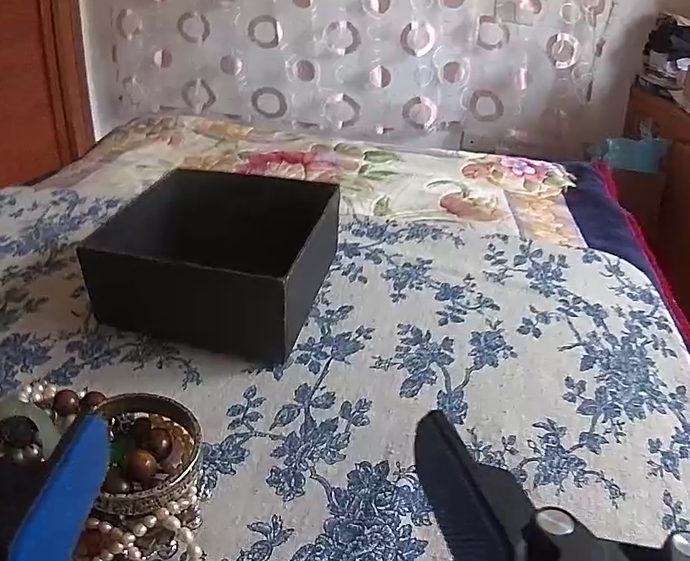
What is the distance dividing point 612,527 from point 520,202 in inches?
43.27

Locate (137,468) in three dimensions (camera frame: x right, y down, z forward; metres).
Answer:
(-0.081, 0.076, 0.180)

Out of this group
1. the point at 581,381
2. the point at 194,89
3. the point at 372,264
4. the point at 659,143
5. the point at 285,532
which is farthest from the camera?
the point at 194,89

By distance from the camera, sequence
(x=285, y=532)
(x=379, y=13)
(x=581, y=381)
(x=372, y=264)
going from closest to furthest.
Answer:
(x=285, y=532) → (x=581, y=381) → (x=372, y=264) → (x=379, y=13)

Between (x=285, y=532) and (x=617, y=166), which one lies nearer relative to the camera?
(x=285, y=532)

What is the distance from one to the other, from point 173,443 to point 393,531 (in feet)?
0.334

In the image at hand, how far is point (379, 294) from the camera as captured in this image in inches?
13.33

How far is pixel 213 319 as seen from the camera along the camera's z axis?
0.264m

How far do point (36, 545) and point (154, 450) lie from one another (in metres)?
0.134

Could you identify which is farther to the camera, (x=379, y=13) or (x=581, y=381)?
(x=379, y=13)

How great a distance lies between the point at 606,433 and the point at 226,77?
2.179 m

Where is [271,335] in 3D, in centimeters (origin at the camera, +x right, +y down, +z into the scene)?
(-3.8, 2.8, 26.0)

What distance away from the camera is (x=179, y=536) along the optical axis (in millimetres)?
167

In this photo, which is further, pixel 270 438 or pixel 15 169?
pixel 15 169

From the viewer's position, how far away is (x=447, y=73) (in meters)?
1.979

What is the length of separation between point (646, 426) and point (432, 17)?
78.35 inches

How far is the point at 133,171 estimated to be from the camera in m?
1.162

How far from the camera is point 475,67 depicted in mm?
1943

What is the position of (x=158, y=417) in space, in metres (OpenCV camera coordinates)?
(-0.082, 0.062, 0.209)

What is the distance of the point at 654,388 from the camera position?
0.893 ft

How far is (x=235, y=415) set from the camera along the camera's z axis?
0.792ft

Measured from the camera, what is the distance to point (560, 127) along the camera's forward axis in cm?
198.8

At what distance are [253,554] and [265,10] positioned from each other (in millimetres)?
2147
